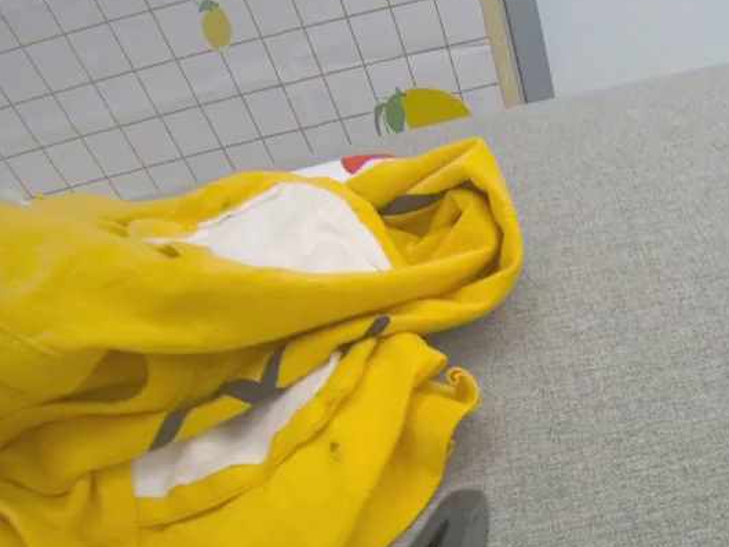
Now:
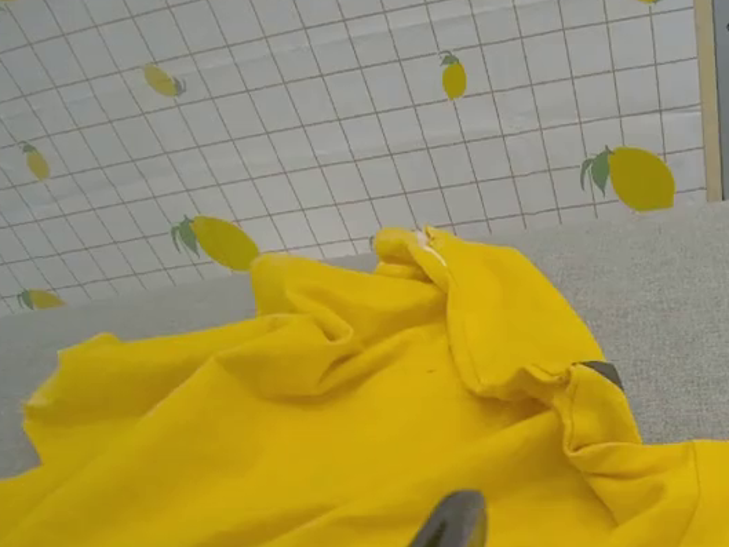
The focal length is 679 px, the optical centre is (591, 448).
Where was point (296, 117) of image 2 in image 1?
[43, 83]
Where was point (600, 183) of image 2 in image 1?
[396, 128]
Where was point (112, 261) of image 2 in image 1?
out of view
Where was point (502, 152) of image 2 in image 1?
[284, 103]
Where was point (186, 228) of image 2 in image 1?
out of view
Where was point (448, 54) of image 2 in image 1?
out of view
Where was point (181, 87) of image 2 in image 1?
out of view
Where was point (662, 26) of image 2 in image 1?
out of view
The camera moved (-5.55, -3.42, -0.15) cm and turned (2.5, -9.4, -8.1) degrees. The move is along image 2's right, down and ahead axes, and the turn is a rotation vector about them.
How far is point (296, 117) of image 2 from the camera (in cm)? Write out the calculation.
In image 1: (43, 83)
Lens distortion: too large to triangulate
Estimated depth ≈ 81.9 cm
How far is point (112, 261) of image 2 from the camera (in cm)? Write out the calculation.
In image 1: out of view, so can't triangulate
Estimated depth ≈ 95.7 cm
